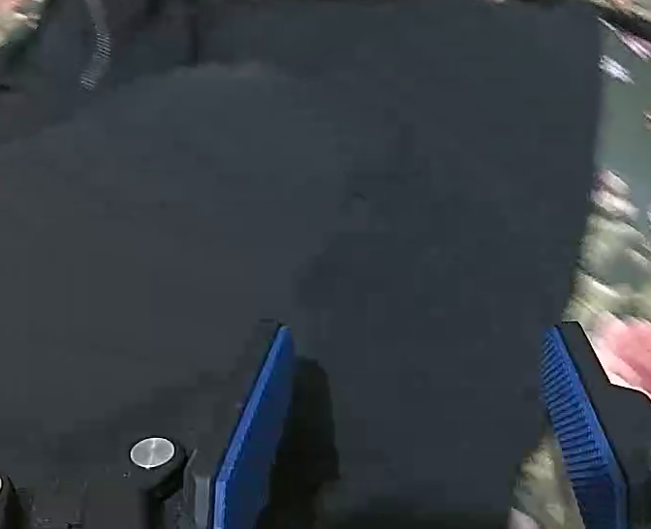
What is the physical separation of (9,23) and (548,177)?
482 millimetres

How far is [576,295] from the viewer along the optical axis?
0.177m

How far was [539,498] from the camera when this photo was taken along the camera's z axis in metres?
0.147

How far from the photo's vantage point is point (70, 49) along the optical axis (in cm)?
32.3

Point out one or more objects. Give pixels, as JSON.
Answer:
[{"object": "black hoodie", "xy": [197, 180]}]

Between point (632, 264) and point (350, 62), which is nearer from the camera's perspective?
point (632, 264)

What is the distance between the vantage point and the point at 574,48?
0.215m

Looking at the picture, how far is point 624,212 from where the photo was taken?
190 millimetres

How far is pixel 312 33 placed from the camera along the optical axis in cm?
25.8

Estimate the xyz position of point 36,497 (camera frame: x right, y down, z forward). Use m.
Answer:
(-0.043, 0.035, 0.077)

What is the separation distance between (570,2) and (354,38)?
0.099m

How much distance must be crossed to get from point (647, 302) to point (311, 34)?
18.3cm

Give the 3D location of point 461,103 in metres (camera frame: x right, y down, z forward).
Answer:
(0.052, -0.062, 0.219)

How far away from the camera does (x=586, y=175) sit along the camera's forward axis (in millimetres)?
196

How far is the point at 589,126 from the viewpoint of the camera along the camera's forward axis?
20.4 cm

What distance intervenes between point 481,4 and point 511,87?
48 millimetres
